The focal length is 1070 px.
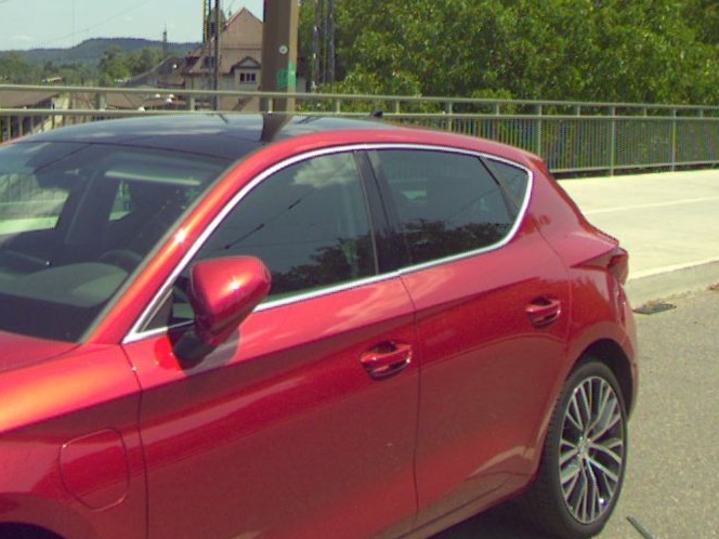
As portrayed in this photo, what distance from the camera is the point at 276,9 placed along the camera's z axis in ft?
43.3

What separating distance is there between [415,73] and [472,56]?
4.52 feet

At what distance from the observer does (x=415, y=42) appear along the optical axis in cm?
2740

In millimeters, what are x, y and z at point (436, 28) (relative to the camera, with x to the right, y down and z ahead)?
(1857, -5728, 27300)

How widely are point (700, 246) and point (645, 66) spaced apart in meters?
16.7

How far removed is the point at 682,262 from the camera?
10.1m

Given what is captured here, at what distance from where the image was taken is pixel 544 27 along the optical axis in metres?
27.9

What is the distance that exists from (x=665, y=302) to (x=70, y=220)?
628cm

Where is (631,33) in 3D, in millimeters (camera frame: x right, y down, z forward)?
(6183, -5397, 26884)

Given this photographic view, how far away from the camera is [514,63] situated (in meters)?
27.4

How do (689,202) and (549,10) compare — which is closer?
(689,202)

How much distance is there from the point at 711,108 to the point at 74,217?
24.4m

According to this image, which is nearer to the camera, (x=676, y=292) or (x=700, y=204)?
(x=676, y=292)

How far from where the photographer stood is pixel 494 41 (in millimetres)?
26797

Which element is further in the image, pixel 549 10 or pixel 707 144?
pixel 549 10

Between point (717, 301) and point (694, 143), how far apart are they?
536 inches

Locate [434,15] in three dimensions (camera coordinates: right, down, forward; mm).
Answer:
(1954, -6465, 29179)

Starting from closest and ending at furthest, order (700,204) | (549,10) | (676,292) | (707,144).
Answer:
1. (676,292)
2. (700,204)
3. (707,144)
4. (549,10)

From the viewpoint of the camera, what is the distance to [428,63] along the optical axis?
27.8m

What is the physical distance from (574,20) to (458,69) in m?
3.71

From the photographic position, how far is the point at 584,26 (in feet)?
88.0

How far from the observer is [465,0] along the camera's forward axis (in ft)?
88.2

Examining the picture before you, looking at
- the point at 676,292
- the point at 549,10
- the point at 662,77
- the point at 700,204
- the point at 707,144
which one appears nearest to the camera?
the point at 676,292
